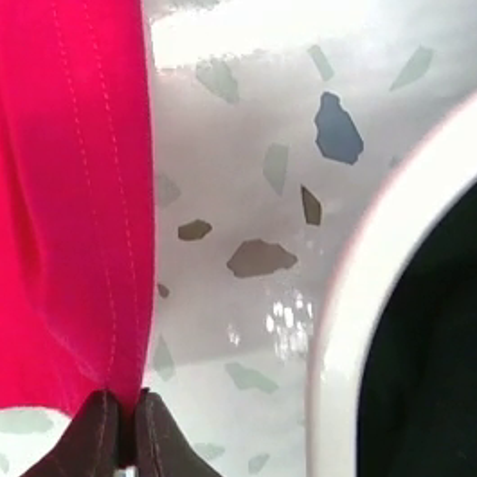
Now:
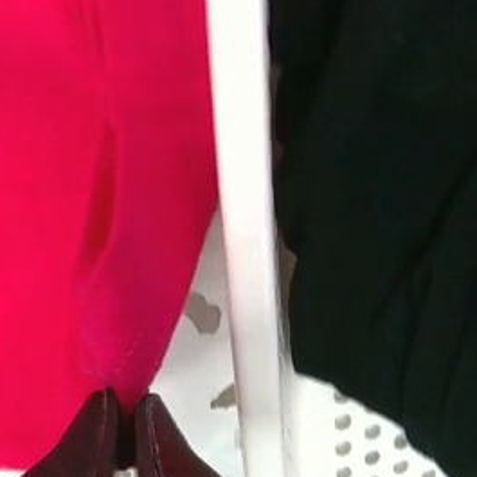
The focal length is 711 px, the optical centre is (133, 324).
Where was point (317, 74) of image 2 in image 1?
[385, 456]
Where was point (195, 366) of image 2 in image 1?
out of view
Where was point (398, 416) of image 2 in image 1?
out of view
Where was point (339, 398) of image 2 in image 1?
out of view
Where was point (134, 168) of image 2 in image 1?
out of view
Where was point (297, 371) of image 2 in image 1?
out of view
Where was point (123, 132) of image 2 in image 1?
hidden
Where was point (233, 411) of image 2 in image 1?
out of view
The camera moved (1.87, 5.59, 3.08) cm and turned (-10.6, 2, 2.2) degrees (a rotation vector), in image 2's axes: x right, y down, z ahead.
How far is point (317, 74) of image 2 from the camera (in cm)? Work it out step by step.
Match in image 1: (385, 456)
Lens distortion: small
Without the rotation = (385, 456) rotated by (10.6, -2, -2.2) degrees = (356, 313)
Disparity in y = 313 − 74 = 239 px
Pixels from centre = 313 − 324 = -11 px
Depth = (focal length × move down − pixels from centre × move ahead) ÷ disparity = (711 × 5.59 − (-11) × 3.08) ÷ 239 = (3974.49 − (-33.88)) ÷ 239 = 4008.37 ÷ 239 = 16.8 cm
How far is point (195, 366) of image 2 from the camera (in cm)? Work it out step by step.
Match in image 1: out of view, so can't triangulate
Estimated depth ≈ 25.1 cm
